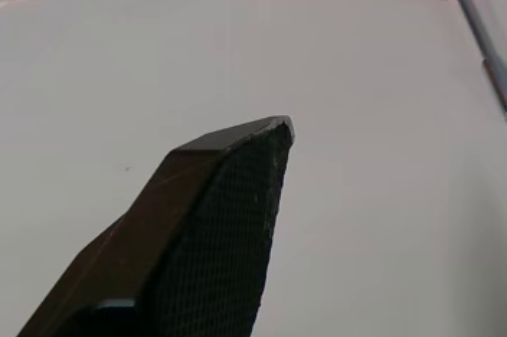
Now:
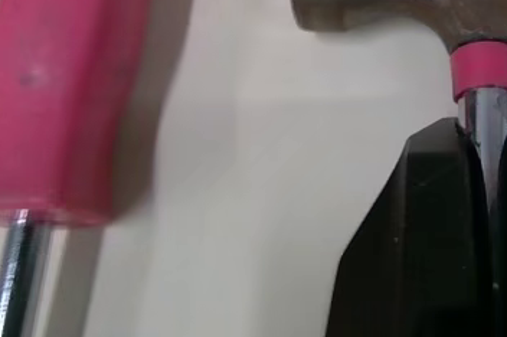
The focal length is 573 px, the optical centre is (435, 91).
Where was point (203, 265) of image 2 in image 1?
out of view
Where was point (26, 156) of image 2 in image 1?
out of view
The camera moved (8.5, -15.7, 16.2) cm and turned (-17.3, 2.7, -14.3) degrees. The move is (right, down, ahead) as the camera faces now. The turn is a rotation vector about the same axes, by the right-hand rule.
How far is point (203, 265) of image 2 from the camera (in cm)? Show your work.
In image 1: out of view, so can't triangulate
Depth ≈ 9.3 cm
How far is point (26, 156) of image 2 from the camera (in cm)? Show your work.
In image 1: out of view, so can't triangulate
Depth ≈ 9.1 cm
